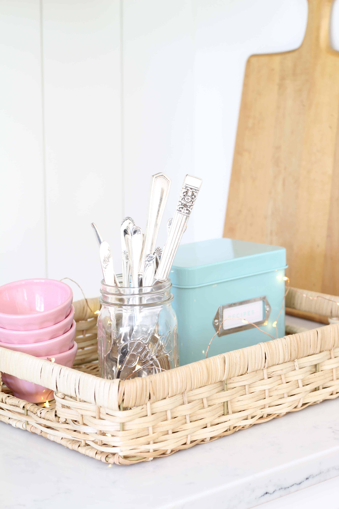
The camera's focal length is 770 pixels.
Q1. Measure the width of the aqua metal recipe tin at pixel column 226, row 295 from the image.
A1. 164 millimeters.

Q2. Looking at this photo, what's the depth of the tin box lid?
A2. 846 millimeters.

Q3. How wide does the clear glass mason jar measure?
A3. 78 millimeters.

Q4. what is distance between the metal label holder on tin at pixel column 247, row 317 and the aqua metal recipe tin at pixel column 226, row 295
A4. 42 millimeters.

